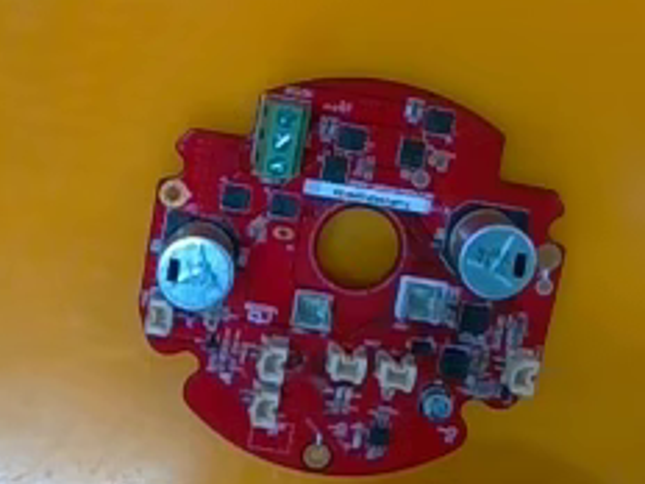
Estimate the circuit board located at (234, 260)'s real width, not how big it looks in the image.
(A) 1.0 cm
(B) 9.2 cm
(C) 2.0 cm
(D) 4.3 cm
(B)
